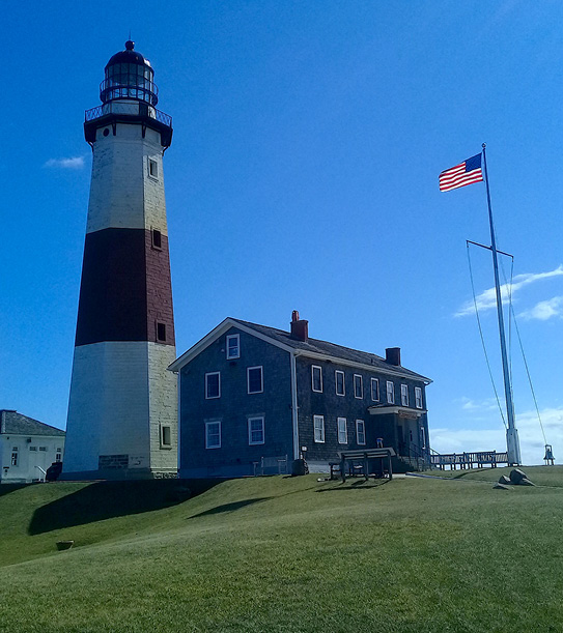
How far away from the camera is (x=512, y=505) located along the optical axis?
17.7 m

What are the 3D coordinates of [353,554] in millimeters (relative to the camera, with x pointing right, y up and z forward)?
(1285, -4285, 13406)

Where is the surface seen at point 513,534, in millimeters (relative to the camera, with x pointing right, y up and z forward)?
(4506, -4224, 14477)

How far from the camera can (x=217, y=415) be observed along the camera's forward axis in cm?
3788

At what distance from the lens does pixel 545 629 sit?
10.5m

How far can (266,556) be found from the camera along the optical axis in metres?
13.6

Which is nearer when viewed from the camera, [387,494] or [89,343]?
[387,494]

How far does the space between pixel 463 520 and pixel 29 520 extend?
21.9 m

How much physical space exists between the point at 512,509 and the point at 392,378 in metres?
28.3

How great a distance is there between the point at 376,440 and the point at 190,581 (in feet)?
97.4

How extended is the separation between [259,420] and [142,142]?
1775 centimetres

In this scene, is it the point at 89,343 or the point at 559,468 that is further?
the point at 89,343

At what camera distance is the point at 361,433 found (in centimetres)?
4075

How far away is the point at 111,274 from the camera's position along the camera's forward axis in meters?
39.8

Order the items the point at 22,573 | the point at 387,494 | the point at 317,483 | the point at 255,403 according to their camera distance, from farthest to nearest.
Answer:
the point at 255,403, the point at 317,483, the point at 387,494, the point at 22,573

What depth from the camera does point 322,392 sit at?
1481 inches

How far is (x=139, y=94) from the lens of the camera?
44312 millimetres

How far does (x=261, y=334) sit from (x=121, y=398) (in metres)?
8.34

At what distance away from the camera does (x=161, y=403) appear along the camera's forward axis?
40125mm

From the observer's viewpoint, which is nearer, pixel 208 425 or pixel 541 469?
pixel 541 469

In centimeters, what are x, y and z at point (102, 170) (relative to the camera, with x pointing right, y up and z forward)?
(-1014, 827, 4219)

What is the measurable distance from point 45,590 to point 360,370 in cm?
3034

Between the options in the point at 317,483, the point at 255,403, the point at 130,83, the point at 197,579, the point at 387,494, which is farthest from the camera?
the point at 130,83
